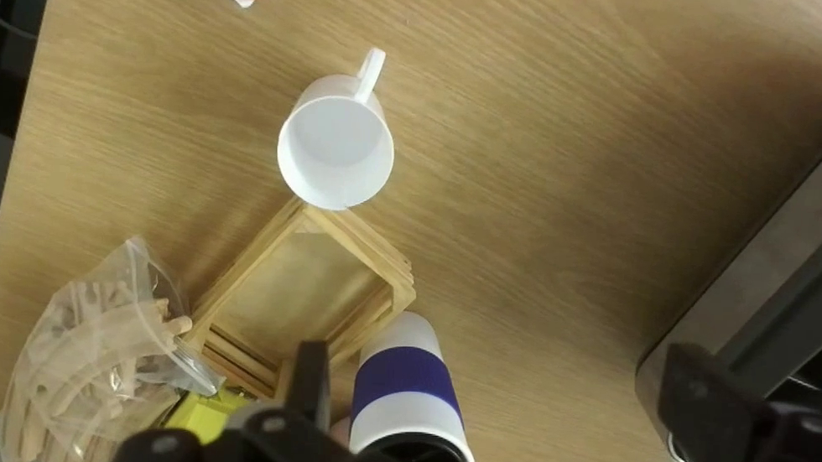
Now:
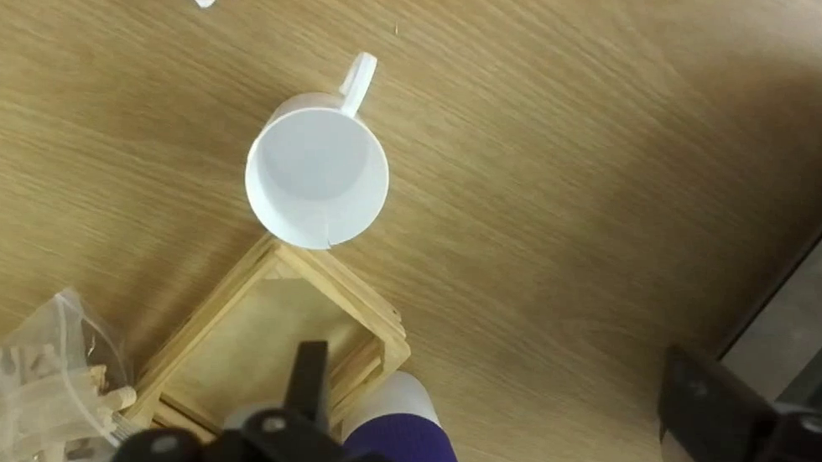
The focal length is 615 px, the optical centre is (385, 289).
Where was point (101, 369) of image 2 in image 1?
[164, 301]
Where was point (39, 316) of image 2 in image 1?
[113, 258]
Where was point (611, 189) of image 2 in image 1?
[598, 158]
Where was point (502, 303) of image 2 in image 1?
[499, 256]
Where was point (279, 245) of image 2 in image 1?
[306, 205]
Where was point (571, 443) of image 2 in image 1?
[561, 380]
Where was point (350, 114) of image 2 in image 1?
[362, 101]
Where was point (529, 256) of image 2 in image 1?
[524, 216]
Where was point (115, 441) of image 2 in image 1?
[177, 359]
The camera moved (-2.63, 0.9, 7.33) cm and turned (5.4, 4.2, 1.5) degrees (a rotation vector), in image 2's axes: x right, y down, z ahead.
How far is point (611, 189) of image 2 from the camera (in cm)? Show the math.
In image 1: (598, 158)
Lens distortion: small
Corrected for the turn = (598, 158) rotated by (-5.4, -4.2, -1.5) degrees = (543, 215)
Disparity in x = 543 - 611 = -68 px
Pixels from centre = 543 - 385 = 158 px
Depth = (focal length * move right - pixels from centre * move ahead) / disparity = (615 * (-2.63) - 158 * 7.33) / (-68) = (-1617.45 - 1158.14) / (-68) = -2775.59 / (-68) = 40.8 cm
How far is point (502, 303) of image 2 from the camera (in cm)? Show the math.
In image 1: (499, 256)
Lens distortion: small
Corrected for the turn = (499, 256) rotated by (-5.4, -4.2, -1.5) degrees = (453, 312)
Disparity in x = 453 - 502 = -49 px
Pixels from centre = 453 - 385 = 68 px
Depth = (focal length * move right - pixels from centre * move ahead) / disparity = (615 * (-2.63) - 68 * 7.33) / (-49) = (-1617.45 - 498.44) / (-49) = -2115.89 / (-49) = 43.2 cm
